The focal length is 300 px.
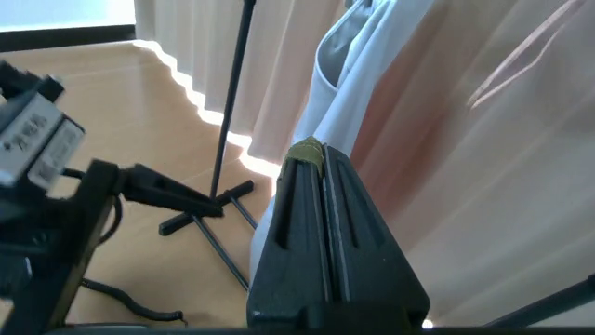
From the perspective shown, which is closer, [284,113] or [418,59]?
[418,59]

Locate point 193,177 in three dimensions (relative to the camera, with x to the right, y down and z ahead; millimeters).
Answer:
(-376, 33, 1126)

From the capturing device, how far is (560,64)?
51.7 cm

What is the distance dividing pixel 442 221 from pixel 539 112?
1.154 feet

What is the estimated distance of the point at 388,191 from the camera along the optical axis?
2.873 feet

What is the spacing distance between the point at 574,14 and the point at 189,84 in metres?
1.284

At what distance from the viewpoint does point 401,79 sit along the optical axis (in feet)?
2.309

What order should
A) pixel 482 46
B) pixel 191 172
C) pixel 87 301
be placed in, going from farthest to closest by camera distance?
pixel 191 172 > pixel 87 301 > pixel 482 46

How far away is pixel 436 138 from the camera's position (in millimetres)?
717

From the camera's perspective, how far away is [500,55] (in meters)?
0.565

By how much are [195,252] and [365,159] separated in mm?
589

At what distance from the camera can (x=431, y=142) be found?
72.8 centimetres

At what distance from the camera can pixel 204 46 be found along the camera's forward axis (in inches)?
46.08

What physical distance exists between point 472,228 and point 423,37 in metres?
0.476

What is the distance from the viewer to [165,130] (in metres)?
1.246

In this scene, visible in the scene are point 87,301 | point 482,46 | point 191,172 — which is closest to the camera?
point 482,46

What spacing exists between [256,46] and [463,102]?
63.2cm

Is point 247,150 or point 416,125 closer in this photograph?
point 416,125

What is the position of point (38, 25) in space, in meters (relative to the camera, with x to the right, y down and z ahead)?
(-1.230, -0.685, 1.442)

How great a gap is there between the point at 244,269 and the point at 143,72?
108.8 cm

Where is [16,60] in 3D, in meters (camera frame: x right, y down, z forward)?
(-1.235, -0.480, 1.333)

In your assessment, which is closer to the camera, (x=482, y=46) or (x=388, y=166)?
(x=482, y=46)

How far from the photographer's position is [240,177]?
1.175m
